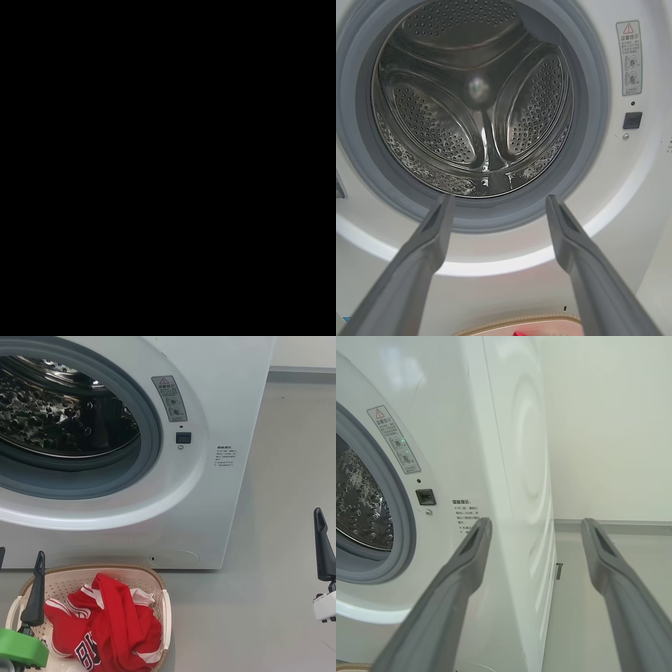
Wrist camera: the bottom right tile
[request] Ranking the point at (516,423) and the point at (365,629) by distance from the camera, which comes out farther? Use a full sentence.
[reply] When the point at (516,423) and the point at (365,629) are compared by camera distance, the farther is the point at (365,629).
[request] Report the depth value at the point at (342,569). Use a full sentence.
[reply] Measured from the camera, the point at (342,569) is 43.5 cm away.
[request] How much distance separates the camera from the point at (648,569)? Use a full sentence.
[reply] The point at (648,569) appears at a camera distance of 72.7 cm.
